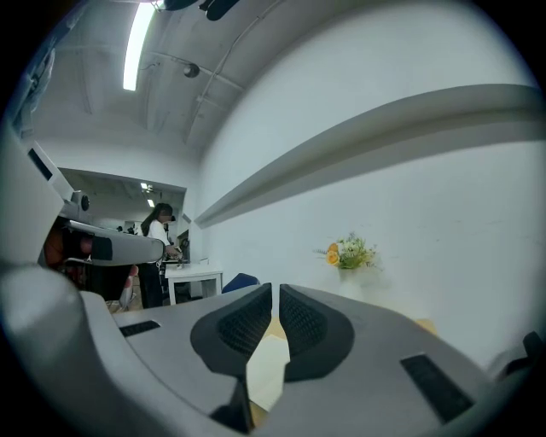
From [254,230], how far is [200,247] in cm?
163.1

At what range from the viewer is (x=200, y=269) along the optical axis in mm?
1311

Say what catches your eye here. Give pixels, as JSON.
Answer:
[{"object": "notebook", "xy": [266, 369]}]

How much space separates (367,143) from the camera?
0.444m

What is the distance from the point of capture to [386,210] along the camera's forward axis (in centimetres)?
39.1

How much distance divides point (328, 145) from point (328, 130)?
0.302 ft

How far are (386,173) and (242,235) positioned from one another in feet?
3.342

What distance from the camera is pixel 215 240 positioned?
5.018ft

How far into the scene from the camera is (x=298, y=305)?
8.2 centimetres

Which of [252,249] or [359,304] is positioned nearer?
[359,304]

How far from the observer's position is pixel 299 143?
51.1cm

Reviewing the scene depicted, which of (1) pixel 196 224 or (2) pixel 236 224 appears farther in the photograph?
(1) pixel 196 224

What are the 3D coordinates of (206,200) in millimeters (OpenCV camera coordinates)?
(-874, -239, 1499)

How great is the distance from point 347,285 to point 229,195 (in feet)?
3.338

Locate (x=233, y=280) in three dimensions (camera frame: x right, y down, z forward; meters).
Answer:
(-0.352, 0.511, 0.990)

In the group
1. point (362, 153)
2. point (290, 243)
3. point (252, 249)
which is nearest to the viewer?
point (362, 153)

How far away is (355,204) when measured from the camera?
0.479 metres

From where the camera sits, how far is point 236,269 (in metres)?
1.086
